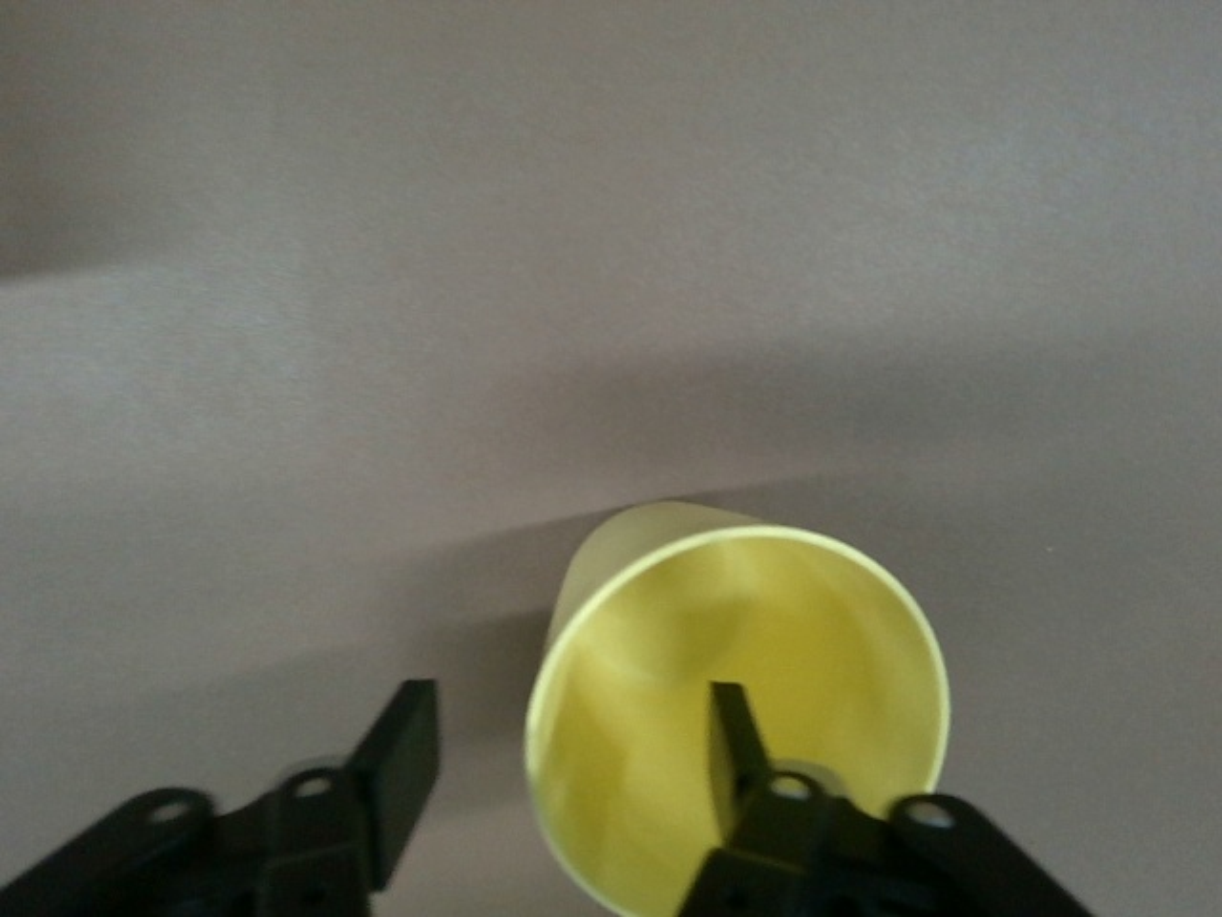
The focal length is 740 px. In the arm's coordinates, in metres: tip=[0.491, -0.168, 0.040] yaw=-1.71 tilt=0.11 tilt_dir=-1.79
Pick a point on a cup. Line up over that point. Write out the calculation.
Cup: at (762, 650)
Spot straight below the gripper: (570, 746)
Error right in the image ≈ 0.053 m
Error up in the image ≈ 0.008 m
Image right, in the arm's axes = (cos(yaw), sin(yaw)) = (cos(-1.71), sin(-1.71)) = (-0.139, -0.990)
Image up, in the arm's axes = (-sin(yaw), cos(yaw)) = (0.990, -0.139)
Move = error right * image right + error up * image up = 0.053 * (-0.139, -0.990) + 0.008 * (0.990, -0.139) = (0.001, -0.054) m
New position = tip + move = (0.491, -0.168) + (0.001, -0.054) = (0.492, -0.222) m
Length of the move = sqrt(0.001^2 + (-0.054)^2) = 0.054 m
Already lined up (within 0.02 m)? 0.054 >= 0.02, so no
